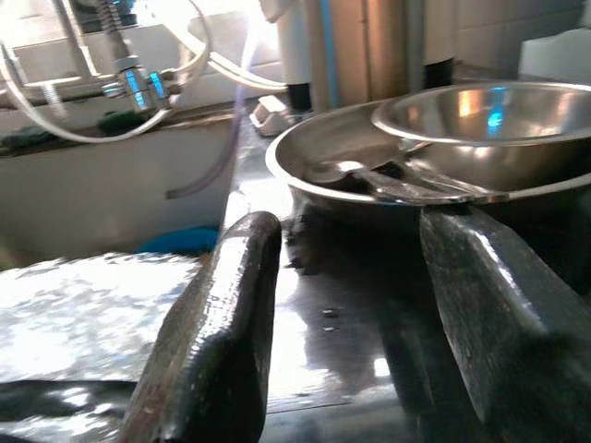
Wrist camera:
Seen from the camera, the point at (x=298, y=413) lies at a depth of 11.6 centimetres.
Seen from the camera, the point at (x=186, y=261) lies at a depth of 16.1 centimetres.
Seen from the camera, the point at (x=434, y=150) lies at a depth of 18.5 centimetres.
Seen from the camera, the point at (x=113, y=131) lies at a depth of 50.6 centimetres.
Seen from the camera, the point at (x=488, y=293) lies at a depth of 6.2 centimetres.
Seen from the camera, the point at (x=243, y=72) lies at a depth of 47.9 centimetres.
